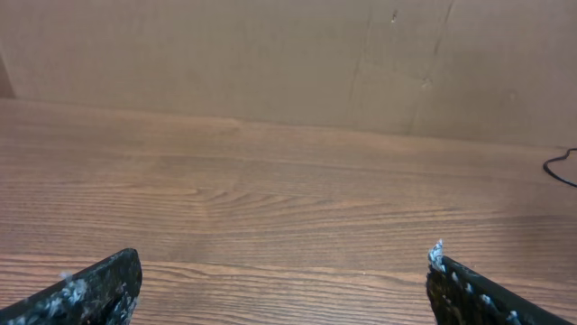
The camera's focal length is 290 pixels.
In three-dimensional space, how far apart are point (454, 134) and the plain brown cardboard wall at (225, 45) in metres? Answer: Approx. 0.526 m.
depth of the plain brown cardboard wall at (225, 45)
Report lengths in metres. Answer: Approx. 0.548 m.
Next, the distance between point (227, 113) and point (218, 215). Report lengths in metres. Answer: Approx. 0.308 m.
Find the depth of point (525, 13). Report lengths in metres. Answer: Approx. 0.536 m.
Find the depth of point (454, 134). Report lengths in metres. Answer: Approx. 0.654 m.
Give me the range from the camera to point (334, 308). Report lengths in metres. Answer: Approx. 0.268 m.
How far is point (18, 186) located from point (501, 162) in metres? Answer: Approx. 0.793 m.
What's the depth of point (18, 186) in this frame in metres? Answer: Approx. 0.362 m.
